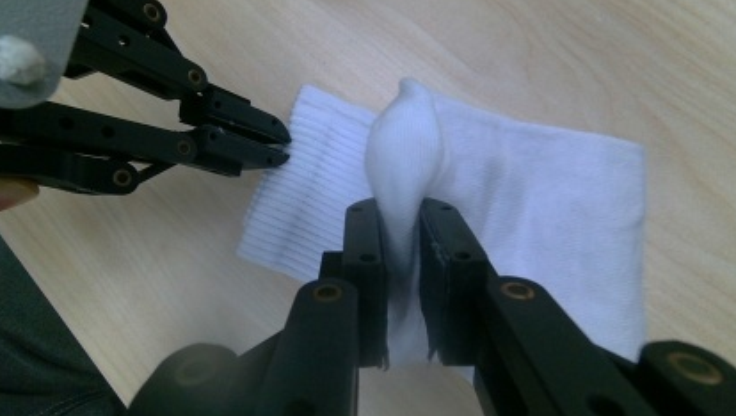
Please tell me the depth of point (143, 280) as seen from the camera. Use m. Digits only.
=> 0.195
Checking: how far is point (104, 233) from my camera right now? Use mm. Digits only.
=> 202
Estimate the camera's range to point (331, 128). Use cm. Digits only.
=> 17.3
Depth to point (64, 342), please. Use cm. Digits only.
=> 30.1
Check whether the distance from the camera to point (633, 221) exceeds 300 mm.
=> Nope.
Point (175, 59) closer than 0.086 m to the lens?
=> Nope.
